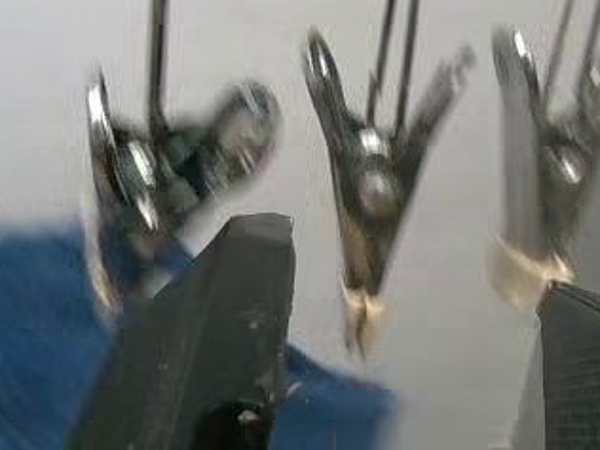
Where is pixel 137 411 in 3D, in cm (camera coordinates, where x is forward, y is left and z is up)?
(6.6, 1.4, -1.6)

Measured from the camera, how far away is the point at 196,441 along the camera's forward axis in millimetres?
63

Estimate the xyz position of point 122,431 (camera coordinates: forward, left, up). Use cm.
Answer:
(6.5, 1.5, -1.8)

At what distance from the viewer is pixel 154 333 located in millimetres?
75

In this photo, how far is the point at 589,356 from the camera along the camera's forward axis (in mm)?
86

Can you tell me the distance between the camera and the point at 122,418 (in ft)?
0.217

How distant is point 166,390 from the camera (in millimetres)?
67

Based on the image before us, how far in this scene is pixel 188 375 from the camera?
0.068 m

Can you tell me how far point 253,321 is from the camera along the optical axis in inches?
2.97

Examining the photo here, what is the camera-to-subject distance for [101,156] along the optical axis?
0.159m

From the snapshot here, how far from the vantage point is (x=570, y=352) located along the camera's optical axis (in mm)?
91

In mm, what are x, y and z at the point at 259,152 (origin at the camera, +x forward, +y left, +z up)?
(181, 9, 17)
